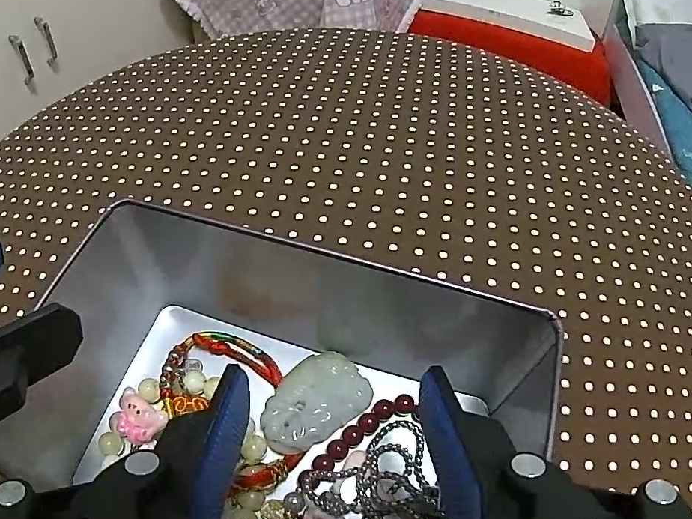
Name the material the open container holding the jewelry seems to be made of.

Grey metal

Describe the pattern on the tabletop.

The tabletop is brown with rows of small, pale dots.

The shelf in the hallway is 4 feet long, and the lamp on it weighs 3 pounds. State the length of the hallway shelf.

The hallway shelf is 4 feet long.

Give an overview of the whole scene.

A two-fingered gripper with dark blue pads is over an open container of beaded jewelry, a carved pale green piece and a small pink figure. The container rests on a table with a rounded edge. Behind the table are a cabinet with handles, some pink checked fabric and a red item with a white box on it.

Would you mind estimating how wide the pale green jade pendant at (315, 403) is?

1.1 inches

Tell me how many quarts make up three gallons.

Three gallons is equal to 12 quarts.

